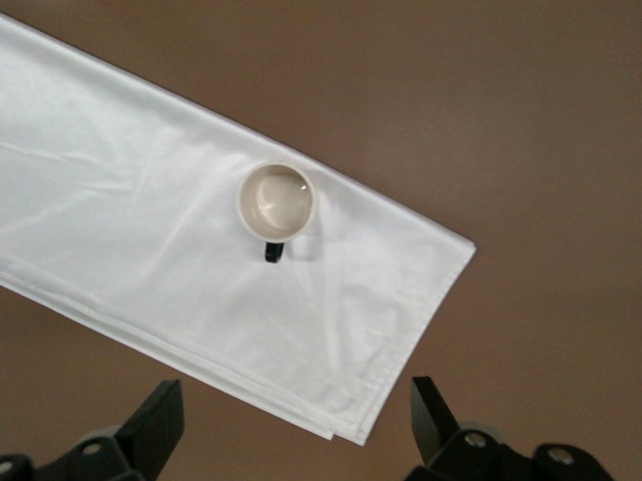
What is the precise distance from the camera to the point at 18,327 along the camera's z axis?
1.932ft

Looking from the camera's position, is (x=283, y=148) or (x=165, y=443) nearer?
(x=165, y=443)

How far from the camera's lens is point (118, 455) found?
0.330 ft

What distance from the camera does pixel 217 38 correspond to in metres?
0.52

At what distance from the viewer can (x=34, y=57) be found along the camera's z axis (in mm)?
529

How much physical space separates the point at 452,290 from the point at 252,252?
0.29 meters

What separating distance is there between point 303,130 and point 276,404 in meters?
0.41

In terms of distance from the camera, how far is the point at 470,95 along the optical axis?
51.3cm

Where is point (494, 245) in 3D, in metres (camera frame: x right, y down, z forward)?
(0.237, 0.004, 0.538)

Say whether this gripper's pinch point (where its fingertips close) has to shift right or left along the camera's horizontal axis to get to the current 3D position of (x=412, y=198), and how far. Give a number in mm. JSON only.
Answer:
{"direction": "right", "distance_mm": 134}

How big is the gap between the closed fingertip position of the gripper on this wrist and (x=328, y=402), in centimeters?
45.6

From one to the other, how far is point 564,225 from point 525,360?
0.655 feet

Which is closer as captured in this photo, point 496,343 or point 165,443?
point 165,443

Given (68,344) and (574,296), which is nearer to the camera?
(574,296)

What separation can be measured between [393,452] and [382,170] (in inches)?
16.70

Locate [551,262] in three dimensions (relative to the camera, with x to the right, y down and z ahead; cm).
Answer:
(31.7, 2.8, 53.7)

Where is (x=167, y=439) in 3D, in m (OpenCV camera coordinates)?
(-0.055, 0.069, 0.134)

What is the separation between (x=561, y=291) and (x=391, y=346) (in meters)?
0.25

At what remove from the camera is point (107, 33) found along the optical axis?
0.52 meters

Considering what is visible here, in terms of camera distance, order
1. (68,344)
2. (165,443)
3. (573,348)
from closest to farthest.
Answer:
(165,443) < (573,348) < (68,344)

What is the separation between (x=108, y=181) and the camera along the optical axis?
21.64 inches

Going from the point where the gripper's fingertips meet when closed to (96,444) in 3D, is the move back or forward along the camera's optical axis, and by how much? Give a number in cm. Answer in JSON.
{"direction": "back", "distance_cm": 6.0}

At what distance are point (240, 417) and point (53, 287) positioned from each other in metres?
0.34

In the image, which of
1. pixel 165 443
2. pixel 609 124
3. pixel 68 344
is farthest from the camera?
pixel 68 344

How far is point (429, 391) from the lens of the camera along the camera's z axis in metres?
0.13

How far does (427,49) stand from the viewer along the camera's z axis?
1.665ft

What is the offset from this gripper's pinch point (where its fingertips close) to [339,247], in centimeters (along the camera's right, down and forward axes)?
(3.3, -5.3, 38.4)
